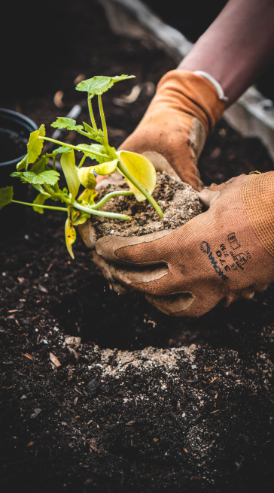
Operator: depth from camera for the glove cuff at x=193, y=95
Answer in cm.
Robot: approx. 48.1 cm
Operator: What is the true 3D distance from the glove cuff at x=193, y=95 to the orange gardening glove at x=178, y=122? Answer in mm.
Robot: approx. 56 mm
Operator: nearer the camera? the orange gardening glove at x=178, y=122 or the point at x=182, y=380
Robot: the point at x=182, y=380
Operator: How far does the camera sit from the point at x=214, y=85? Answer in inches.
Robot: approx. 19.1 in
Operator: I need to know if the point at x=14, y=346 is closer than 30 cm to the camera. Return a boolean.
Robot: false
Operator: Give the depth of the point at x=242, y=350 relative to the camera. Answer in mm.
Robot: approx. 411 mm
